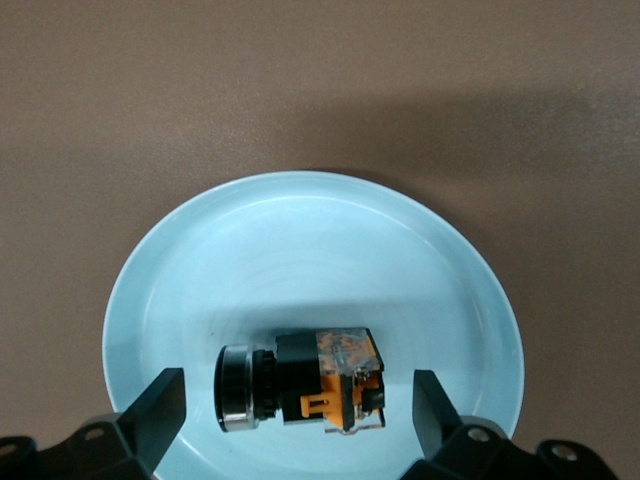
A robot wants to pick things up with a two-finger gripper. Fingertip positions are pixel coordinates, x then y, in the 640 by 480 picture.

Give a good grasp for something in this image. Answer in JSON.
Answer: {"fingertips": [[299, 286], [324, 446]]}

